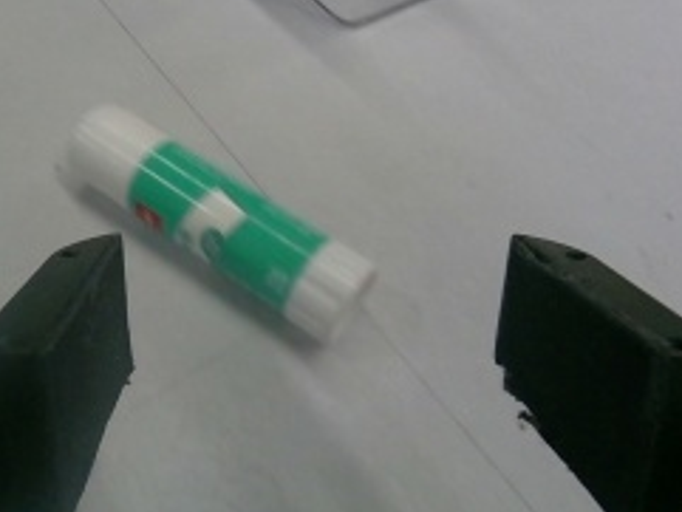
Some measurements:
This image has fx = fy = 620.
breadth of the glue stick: 23 mm
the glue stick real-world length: 95 mm
